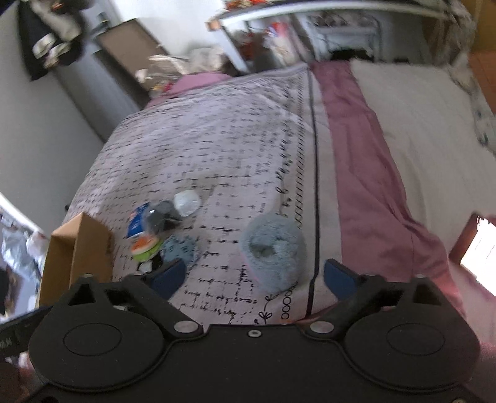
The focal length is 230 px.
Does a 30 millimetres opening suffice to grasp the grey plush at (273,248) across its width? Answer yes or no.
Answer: no
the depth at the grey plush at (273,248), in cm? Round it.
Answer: approx. 25 centimetres
